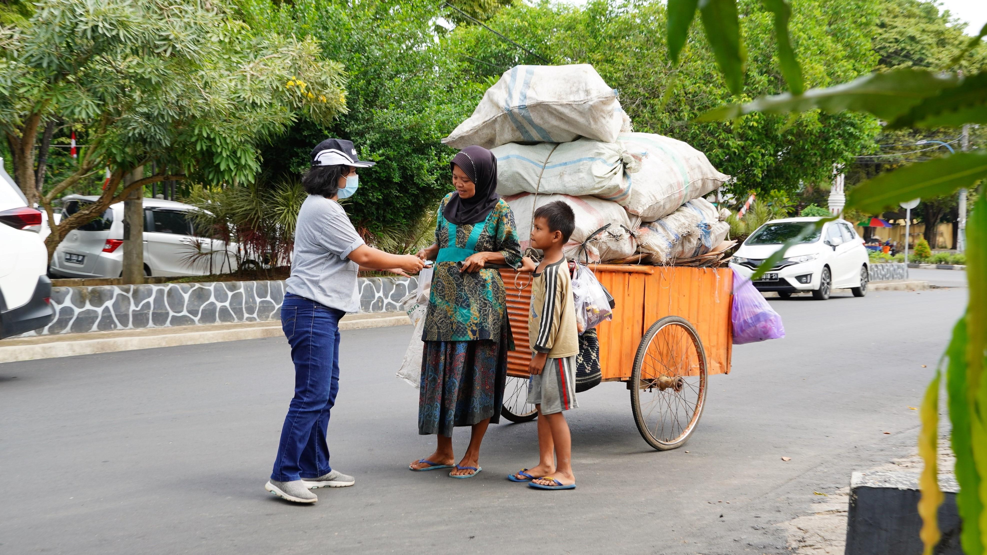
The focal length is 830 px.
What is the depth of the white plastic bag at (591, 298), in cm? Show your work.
Opposite edges: (580, 263), (589, 329)
True span ≈ 36.4 cm
Apparent span = √((589 - 580)² + (329 - 263)²) = 67 px
Distance from the camera = focal length · true span / apparent span = 830 · 36.4 / 67 = 450.9 cm
